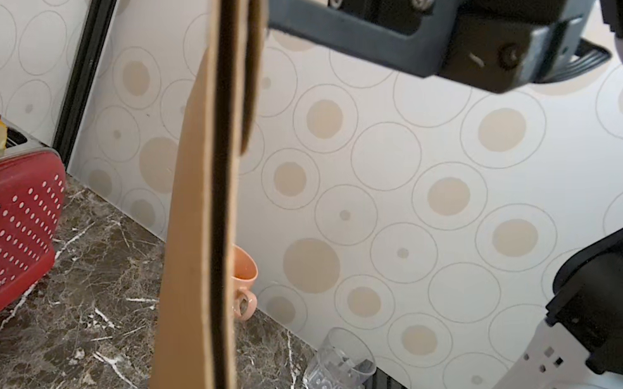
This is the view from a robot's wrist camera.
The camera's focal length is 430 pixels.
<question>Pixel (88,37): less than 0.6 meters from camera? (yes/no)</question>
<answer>no</answer>
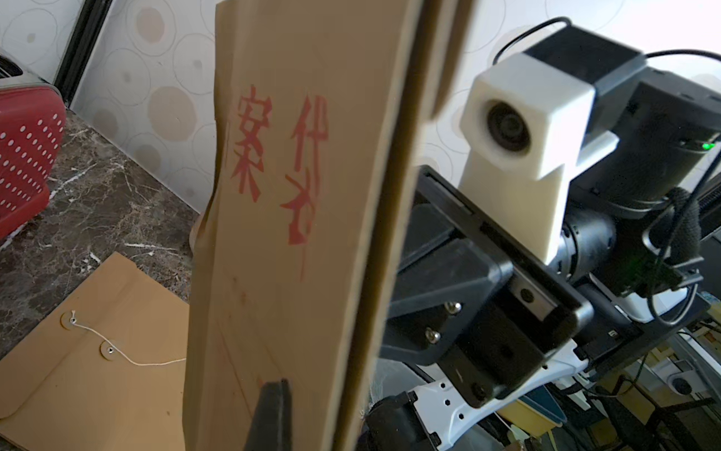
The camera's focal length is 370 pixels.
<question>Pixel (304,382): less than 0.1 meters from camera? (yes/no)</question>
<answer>yes</answer>
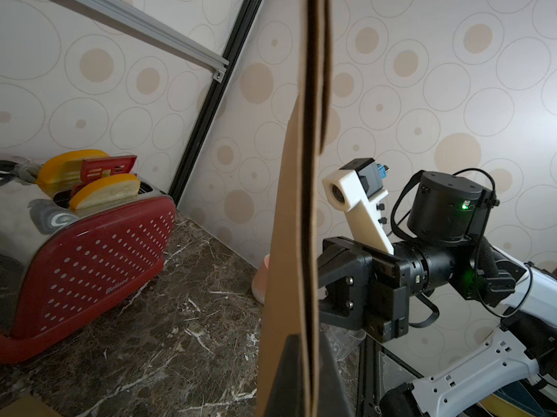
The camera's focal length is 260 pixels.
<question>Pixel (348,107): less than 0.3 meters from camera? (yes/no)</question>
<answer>no</answer>
